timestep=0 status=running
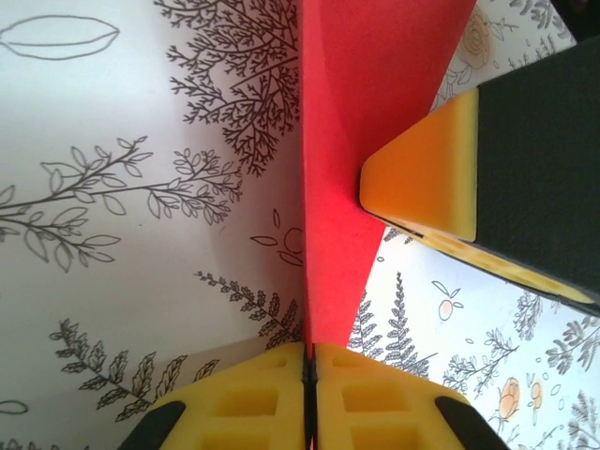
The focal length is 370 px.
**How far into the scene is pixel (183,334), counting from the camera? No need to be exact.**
Approx. 8 cm

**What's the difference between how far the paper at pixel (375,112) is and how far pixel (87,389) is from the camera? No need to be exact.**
Approx. 5 cm

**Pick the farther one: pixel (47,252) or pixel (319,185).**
Pixel (319,185)

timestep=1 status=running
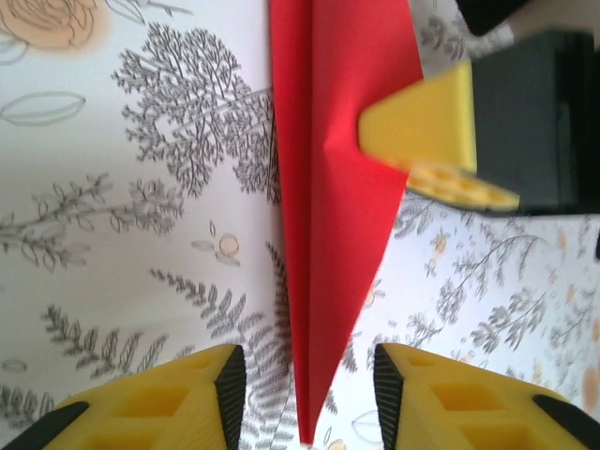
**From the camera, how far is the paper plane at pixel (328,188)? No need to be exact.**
Approx. 13 cm

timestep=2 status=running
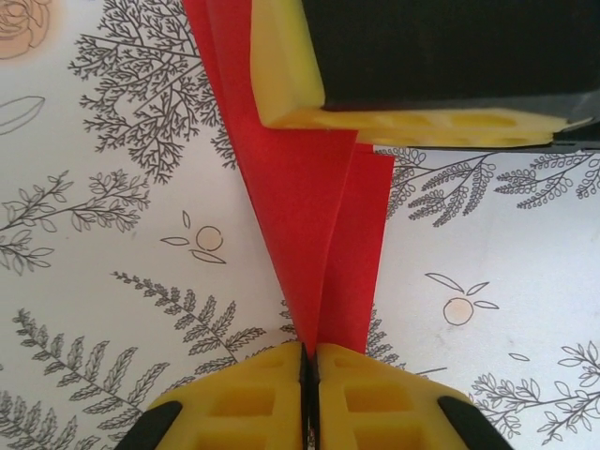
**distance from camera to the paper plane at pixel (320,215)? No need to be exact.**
Approx. 10 cm

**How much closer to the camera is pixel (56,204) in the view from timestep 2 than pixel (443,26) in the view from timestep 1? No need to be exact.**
12 cm

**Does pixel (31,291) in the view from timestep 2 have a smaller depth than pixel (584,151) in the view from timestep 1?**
Yes

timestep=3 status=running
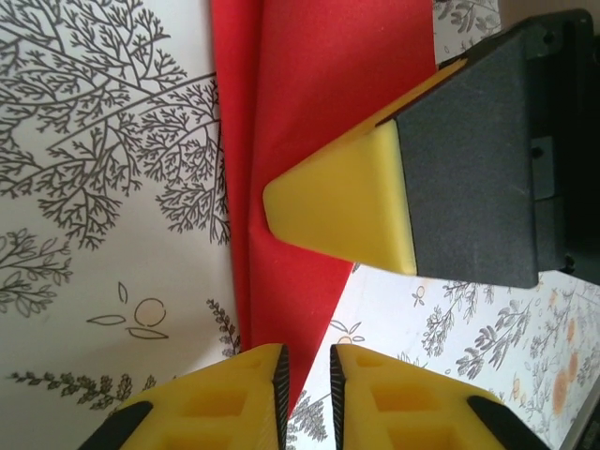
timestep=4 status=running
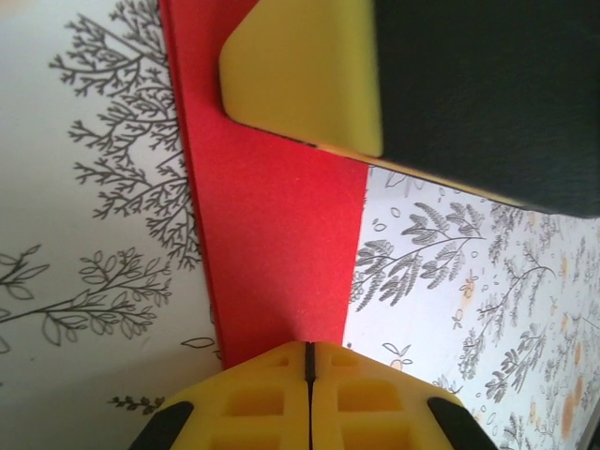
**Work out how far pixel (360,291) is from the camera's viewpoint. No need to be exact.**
Approx. 12 cm

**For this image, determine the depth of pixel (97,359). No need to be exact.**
Approx. 7 cm

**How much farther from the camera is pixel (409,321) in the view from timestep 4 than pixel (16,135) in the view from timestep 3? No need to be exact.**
7 cm

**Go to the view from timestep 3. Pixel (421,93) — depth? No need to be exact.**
Approx. 8 cm

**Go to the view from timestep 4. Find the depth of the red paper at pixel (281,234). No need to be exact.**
Approx. 9 cm

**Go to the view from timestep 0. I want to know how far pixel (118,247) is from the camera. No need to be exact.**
Approx. 8 cm

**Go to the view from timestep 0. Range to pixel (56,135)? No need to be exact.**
Approx. 7 cm

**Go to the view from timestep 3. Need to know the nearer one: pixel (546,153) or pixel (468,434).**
Pixel (468,434)

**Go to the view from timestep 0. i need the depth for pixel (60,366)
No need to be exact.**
Approx. 7 cm

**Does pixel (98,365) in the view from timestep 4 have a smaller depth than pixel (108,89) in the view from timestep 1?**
Yes

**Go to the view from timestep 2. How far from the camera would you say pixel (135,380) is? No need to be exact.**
Approx. 10 cm

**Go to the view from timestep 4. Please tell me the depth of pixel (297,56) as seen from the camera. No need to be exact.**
Approx. 6 cm

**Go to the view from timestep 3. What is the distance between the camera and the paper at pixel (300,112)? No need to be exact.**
Approx. 10 cm

